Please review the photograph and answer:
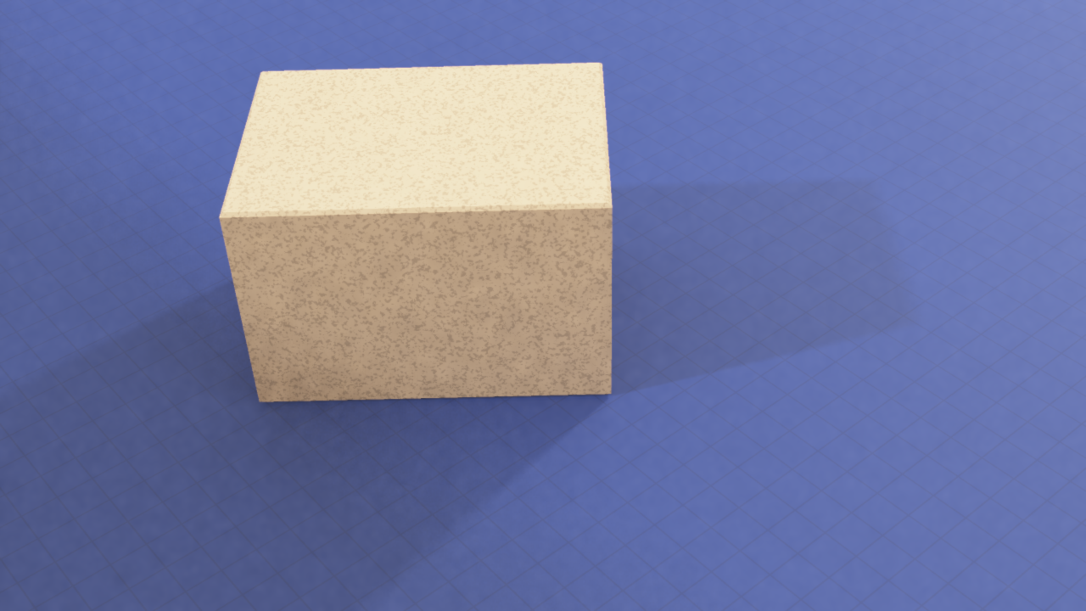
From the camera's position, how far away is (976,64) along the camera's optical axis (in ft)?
1.466

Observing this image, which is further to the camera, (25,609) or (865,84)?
(865,84)

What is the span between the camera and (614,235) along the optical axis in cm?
38.4

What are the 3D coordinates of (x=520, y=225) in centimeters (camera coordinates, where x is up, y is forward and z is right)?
(1.7, 30.4, -0.5)

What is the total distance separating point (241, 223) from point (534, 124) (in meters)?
0.071

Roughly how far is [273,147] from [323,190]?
0.87 inches

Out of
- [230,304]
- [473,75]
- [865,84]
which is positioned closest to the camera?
[473,75]

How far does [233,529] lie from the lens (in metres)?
0.308

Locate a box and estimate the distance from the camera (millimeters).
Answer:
(424, 232), 305 millimeters

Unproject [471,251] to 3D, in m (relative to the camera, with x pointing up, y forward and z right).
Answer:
(0.012, 0.308, -0.016)

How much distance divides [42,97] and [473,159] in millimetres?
198

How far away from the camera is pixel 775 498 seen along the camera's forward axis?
0.310m

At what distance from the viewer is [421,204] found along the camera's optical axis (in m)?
0.302

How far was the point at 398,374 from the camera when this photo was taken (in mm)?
332

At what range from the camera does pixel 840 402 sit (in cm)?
33.3

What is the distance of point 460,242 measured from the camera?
12.07 inches

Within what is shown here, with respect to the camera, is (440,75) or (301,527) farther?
(440,75)

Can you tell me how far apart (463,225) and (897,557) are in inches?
4.54
